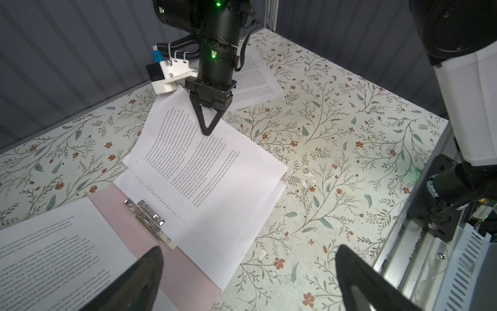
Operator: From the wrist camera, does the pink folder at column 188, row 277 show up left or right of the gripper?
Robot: left
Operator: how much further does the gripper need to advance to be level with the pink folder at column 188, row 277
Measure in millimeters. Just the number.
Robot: 114
